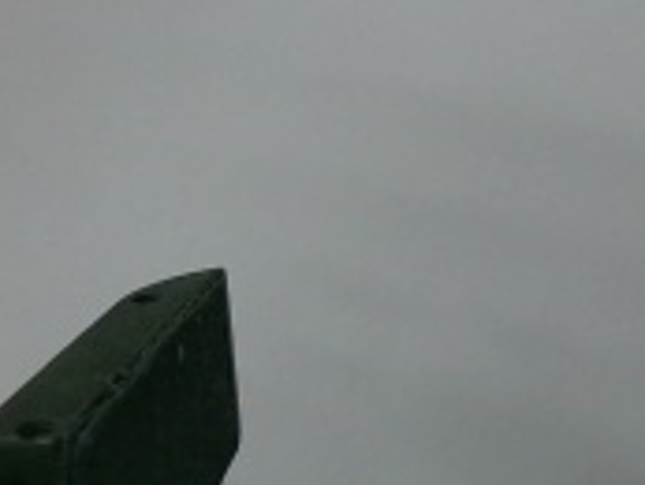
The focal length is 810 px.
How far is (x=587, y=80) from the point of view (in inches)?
6.99

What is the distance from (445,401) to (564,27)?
10.0cm

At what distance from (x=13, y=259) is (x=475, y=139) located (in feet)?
0.307

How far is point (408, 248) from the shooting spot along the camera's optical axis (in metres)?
0.157

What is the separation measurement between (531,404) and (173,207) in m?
0.081

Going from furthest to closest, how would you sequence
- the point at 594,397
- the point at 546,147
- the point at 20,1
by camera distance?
the point at 20,1 → the point at 546,147 → the point at 594,397

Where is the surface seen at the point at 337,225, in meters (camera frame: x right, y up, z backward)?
(0.004, 0.003, -0.162)

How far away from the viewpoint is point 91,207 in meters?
0.172

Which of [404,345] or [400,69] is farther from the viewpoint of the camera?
[400,69]

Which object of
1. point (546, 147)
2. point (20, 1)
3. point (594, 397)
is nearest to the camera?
point (594, 397)

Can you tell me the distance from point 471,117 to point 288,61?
0.044 meters

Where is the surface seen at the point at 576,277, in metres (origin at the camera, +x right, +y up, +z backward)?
(0.048, -0.007, -0.149)

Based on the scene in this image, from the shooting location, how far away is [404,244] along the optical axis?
0.158 m

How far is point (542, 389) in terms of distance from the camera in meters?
0.137

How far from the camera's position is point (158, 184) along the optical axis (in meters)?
0.173

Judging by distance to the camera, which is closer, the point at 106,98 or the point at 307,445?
the point at 307,445

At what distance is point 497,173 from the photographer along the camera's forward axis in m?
0.165

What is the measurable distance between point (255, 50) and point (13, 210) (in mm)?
62

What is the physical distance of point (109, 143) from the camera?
181 mm

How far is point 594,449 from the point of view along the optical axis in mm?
130

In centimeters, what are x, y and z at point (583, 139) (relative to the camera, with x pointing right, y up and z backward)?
(5.6, 2.2, -16.8)

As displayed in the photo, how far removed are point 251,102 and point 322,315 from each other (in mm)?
57
